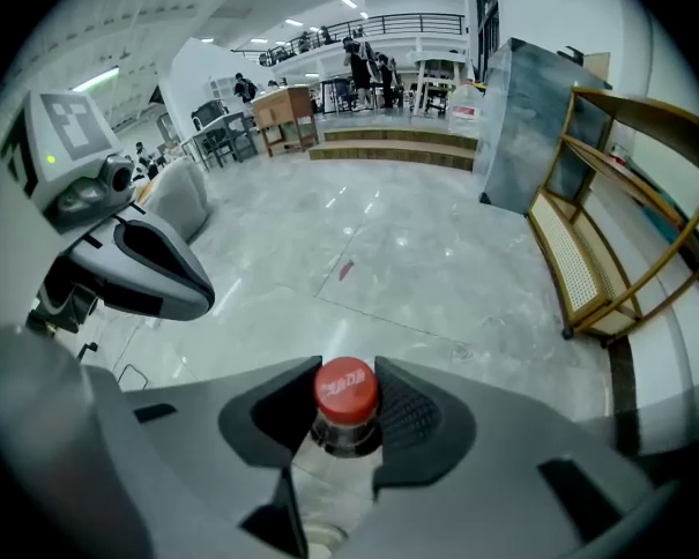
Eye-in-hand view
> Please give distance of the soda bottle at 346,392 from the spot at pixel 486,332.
49.9 cm.
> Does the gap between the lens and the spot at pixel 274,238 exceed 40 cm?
Yes.
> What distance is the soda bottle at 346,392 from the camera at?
8.1 cm.
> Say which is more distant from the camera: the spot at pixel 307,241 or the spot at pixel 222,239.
The spot at pixel 222,239.
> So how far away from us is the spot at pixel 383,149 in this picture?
123.6 cm.
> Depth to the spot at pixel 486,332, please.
39.7 cm.
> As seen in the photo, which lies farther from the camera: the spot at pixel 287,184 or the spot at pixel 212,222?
The spot at pixel 287,184.
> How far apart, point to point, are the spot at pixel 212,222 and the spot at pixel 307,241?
87.2 cm.
